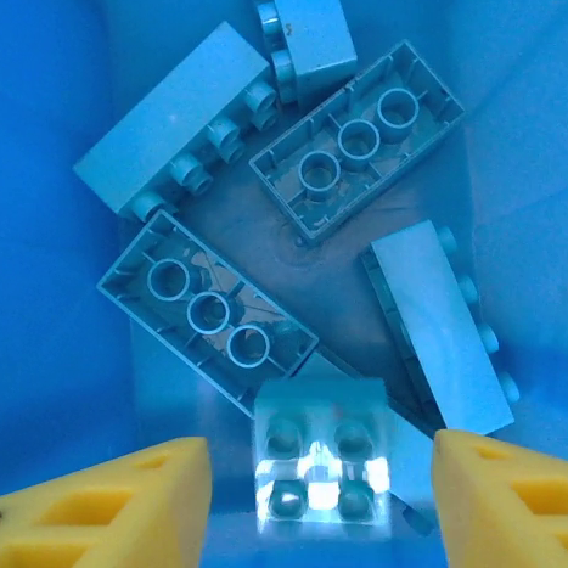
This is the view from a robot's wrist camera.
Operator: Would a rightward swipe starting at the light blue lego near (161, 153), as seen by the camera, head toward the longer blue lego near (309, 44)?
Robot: Yes
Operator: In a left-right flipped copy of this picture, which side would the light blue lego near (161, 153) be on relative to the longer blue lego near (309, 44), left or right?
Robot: Right
